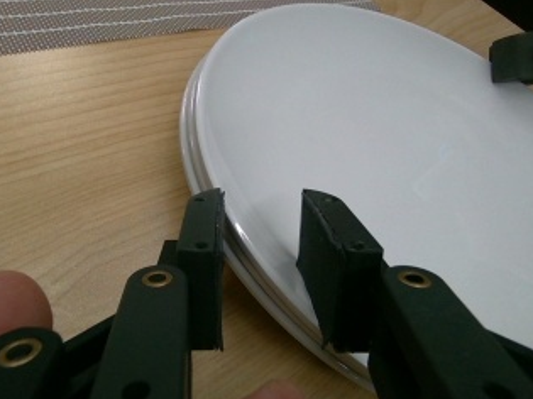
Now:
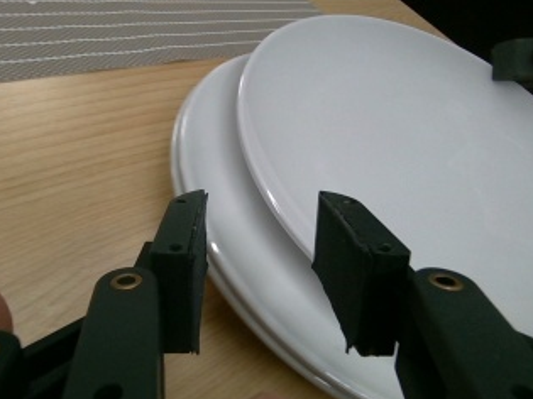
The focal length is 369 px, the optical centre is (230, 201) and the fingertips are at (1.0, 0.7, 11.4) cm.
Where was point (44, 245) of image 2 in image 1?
[48, 221]
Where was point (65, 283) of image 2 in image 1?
[68, 260]
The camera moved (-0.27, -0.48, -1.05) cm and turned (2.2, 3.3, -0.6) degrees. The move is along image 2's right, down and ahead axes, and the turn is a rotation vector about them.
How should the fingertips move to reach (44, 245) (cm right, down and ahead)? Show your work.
In image 1: (48, 221)
Lens distortion: small
Without the rotation = (48, 221) rotated by (-2.2, -3.3, 0.6) degrees = (20, 234)
Shift in x = 20 - 44 = -24 px
Pixels from centre = 20 - 230 = -210 px
Depth = (focal length * move right - pixels from centre * move ahead) / shift = (369 * (-0.27) - (-210) * (-1.05)) / (-24) = (-99.63 - 220.5) / (-24) = -320.13 / (-24) = 13.3 cm
Right of the camera = (x - centre x) * depth / focal length = (44 - 230) * 13.3 / 369 = -6.7 cm
Down from the camera = (y - centre y) * depth / focal length = (245 - 201) * 13.3 / 369 = 1.6 cm
From the fingertips = (right, down, depth) - fingertips = (-6.7, 1.6, 13.3) - (1.0, 0.7, 11.4) = (-7.7, 0.9, 1.9) cm
Between the fingers? no
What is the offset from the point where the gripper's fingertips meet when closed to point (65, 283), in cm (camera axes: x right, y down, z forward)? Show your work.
In image 1: (68, 260)
Lens distortion: small
Without the rotation = (68, 260) rotated by (-2.2, -3.3, 0.6) degrees = (40, 275)
Shift in x = 40 - 65 = -25 px
Pixels from centre = 40 - 230 = -190 px
Depth = (focal length * move right - pixels from centre * move ahead) / shift = (369 * (-0.27) - (-190) * (-1.05)) / (-25) = (-99.63 - 199.5) / (-25) = -299.13 / (-25) = 12.0 cm
Right of the camera = (x - centre x) * depth / focal length = (65 - 230) * 12.0 / 369 = -5.4 cm
Down from the camera = (y - centre y) * depth / focal length = (283 - 201) * 12.0 / 369 = 2.7 cm
From the fingertips = (right, down, depth) - fingertips = (-5.4, 2.7, 12.0) - (1.0, 0.7, 11.4) = (-6.4, 2.0, 0.6) cm
Between the fingers? no
